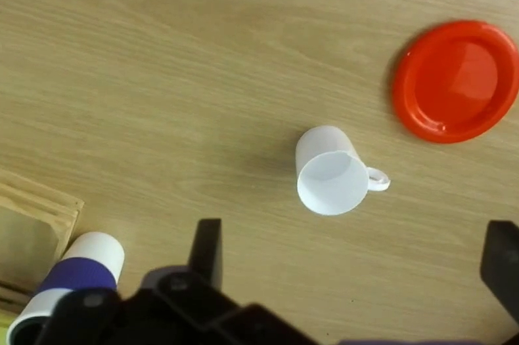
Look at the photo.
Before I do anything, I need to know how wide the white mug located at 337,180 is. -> About 9.6 centimetres across.
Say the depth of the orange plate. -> It's 51.9 centimetres away.
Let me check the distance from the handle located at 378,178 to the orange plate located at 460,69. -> Just about 14.6 centimetres.
